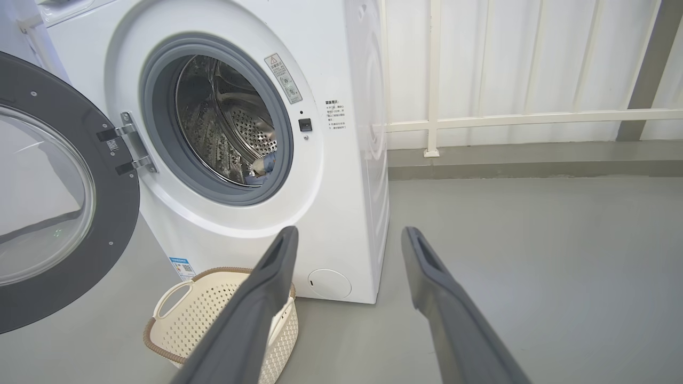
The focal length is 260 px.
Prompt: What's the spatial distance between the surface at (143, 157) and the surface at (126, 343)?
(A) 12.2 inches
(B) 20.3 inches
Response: (B)

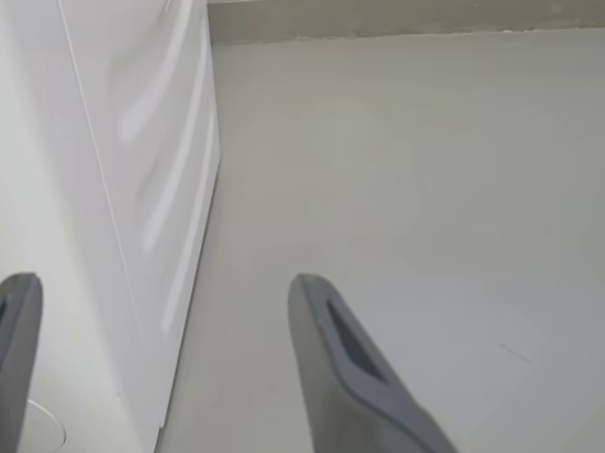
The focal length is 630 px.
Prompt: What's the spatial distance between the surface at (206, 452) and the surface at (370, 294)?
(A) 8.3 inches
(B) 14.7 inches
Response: (A)

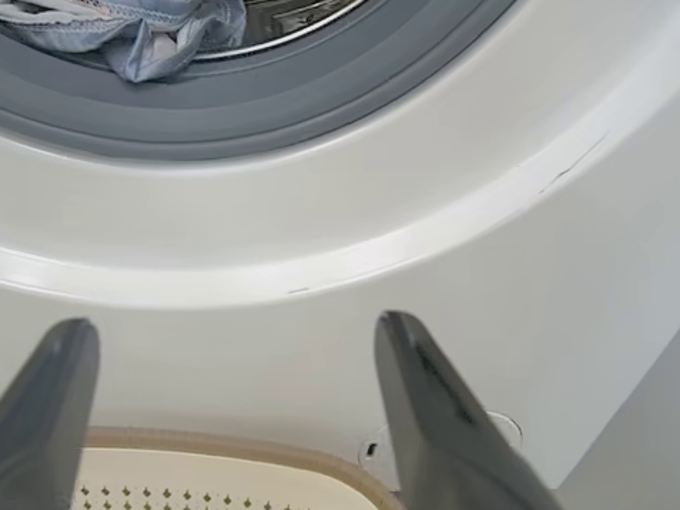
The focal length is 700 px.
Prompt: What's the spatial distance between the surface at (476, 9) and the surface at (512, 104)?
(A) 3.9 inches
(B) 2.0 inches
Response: (B)

